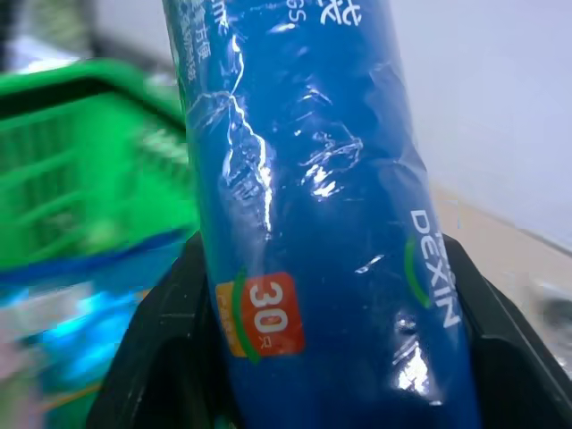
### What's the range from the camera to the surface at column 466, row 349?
6.1 centimeters

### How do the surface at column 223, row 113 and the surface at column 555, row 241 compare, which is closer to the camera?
the surface at column 223, row 113

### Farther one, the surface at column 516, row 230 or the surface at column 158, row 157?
the surface at column 516, row 230

